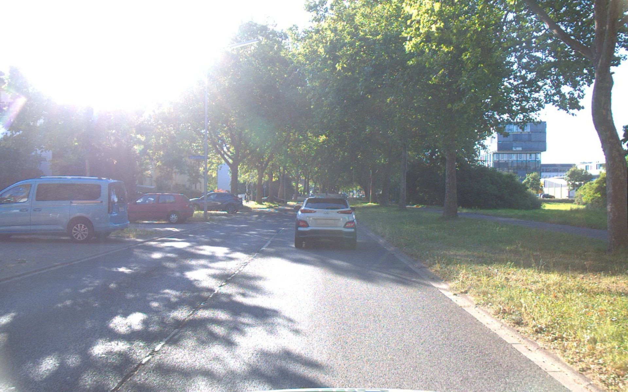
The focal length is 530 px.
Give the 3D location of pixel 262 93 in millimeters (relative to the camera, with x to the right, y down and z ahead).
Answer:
(-4537, -7586, 42124)

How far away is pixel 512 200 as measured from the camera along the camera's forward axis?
63.3 meters

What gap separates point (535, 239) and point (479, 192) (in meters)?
48.3

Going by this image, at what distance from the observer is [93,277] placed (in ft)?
31.4

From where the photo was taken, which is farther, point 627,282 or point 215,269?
point 215,269

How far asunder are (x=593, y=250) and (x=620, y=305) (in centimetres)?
573

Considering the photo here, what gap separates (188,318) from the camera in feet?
21.5

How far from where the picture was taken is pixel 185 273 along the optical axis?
1031cm

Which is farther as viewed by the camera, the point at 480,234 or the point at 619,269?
the point at 480,234

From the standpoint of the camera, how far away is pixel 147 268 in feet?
35.6

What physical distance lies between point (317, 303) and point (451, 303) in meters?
1.95

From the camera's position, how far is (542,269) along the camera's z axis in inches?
376

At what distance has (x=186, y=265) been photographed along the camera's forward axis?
11.5 m

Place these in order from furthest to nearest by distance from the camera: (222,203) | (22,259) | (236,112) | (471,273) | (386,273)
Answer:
(236,112) > (222,203) > (22,259) > (386,273) > (471,273)

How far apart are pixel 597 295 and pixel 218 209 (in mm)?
30162

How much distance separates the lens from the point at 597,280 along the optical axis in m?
8.49

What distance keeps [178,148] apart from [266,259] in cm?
1772

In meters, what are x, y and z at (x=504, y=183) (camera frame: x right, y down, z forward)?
(23.03, -1.12, 65.66)

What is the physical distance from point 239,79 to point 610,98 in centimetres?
3666

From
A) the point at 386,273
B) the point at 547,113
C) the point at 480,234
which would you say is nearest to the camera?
the point at 386,273

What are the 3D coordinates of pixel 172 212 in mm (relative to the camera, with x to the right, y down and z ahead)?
(-7096, 904, 25643)

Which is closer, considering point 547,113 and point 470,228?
point 470,228

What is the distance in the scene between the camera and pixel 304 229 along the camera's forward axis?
14557 mm
